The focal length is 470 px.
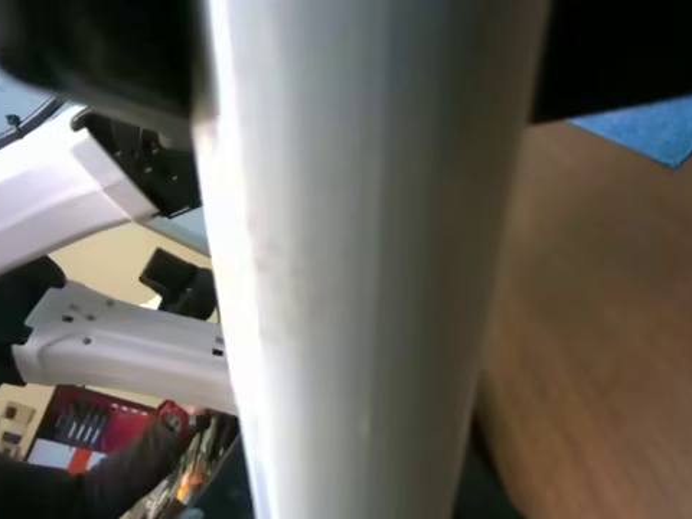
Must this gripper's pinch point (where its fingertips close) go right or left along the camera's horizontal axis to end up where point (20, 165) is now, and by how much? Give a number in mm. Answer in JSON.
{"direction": "left", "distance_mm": 161}

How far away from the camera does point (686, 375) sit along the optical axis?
0.910ft

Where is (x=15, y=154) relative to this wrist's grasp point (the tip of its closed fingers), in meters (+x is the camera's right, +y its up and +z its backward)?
(-0.168, 0.084, -0.139)

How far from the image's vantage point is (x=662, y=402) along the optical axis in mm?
283

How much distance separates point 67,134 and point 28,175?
0.100 ft

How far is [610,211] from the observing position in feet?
1.270

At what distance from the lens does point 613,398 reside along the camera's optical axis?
312mm

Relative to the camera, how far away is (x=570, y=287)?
1.282 feet

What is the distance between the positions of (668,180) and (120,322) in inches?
16.33

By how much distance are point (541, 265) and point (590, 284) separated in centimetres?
6.4

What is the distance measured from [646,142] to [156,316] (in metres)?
0.412

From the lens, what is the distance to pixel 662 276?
32.1 cm

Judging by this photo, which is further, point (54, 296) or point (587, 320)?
point (587, 320)

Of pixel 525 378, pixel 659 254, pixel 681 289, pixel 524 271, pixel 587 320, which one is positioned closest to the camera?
pixel 681 289

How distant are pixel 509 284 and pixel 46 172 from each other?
39.2 cm

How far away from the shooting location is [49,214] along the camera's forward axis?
0.793 ft

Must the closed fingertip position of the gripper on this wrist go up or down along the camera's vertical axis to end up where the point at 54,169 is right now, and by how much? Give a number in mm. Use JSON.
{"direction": "up", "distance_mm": 75}

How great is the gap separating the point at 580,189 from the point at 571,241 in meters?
0.055

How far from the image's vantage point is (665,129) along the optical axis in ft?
1.221

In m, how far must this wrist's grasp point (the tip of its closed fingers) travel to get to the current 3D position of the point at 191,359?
0.252

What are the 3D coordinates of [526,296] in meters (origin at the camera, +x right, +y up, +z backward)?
(0.167, -0.034, -0.433)

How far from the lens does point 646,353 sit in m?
0.306

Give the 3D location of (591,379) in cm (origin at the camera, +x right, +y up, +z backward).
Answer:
(17.5, -8.6, -33.4)

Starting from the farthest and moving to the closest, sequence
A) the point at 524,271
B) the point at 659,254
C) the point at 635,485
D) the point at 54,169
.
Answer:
the point at 524,271, the point at 659,254, the point at 635,485, the point at 54,169

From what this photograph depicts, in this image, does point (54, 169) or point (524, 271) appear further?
point (524, 271)

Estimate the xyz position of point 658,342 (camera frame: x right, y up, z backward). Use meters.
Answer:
(0.202, -0.054, -0.302)

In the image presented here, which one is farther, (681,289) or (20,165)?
(681,289)
